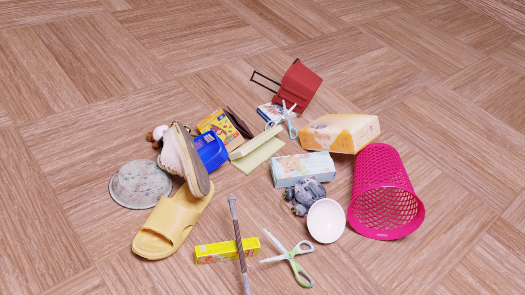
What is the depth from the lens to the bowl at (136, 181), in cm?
95.3
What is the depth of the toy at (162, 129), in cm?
106.0
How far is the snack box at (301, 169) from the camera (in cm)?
105.5
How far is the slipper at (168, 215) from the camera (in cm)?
88.8
